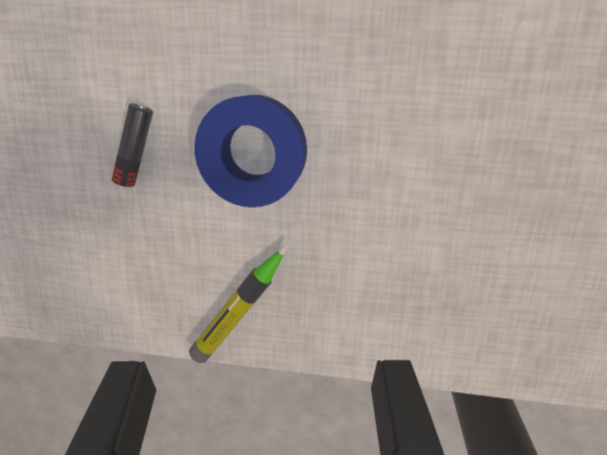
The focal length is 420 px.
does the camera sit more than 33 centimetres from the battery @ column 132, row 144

no

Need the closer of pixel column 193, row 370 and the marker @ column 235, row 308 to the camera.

the marker @ column 235, row 308

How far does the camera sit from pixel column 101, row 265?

approx. 30.2 centimetres

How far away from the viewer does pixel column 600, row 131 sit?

approx. 22.7 centimetres

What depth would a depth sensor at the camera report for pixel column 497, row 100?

approx. 23.0 centimetres

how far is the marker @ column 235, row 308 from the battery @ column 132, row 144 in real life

approx. 12.2 centimetres

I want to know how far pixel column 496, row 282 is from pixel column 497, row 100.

approx. 11.0 centimetres

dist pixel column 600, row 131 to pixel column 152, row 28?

approx. 25.6 centimetres

